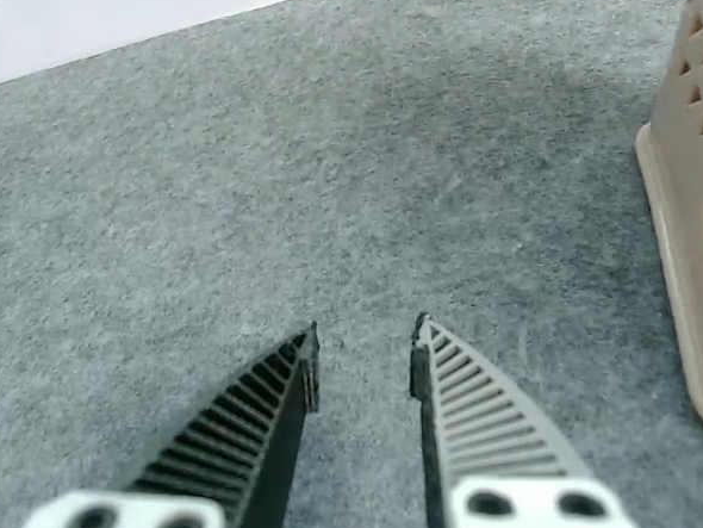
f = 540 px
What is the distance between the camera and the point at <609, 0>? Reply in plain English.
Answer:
About 12 in from the camera.
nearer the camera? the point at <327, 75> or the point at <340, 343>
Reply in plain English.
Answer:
The point at <340, 343>, it seems.
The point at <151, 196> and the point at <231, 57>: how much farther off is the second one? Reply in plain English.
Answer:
by 3 in
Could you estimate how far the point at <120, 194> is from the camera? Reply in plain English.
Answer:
That's 12 in.
